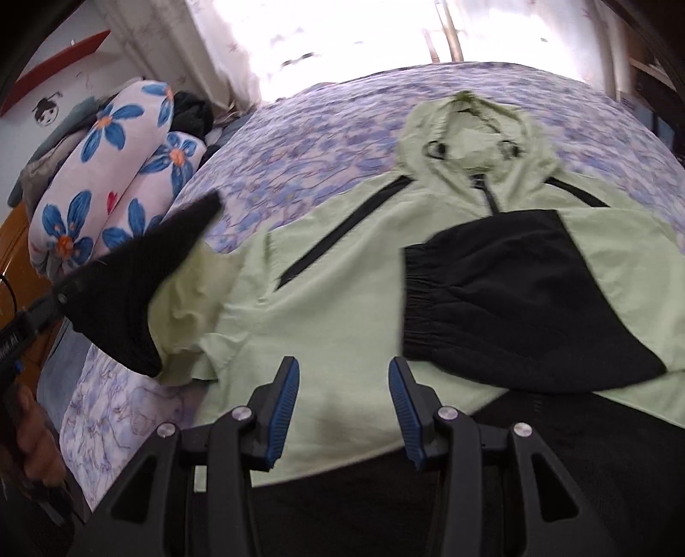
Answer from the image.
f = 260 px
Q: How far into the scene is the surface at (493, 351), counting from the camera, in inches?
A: Approximately 6.2 in.
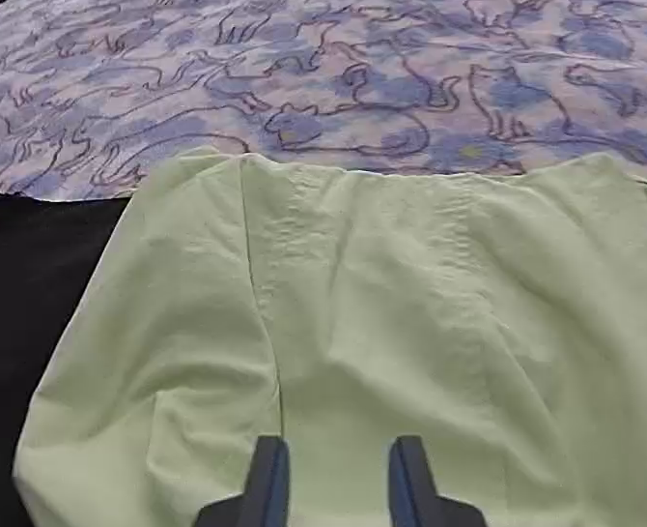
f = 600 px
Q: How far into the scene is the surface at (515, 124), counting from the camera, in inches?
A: Approximately 14.7 in.
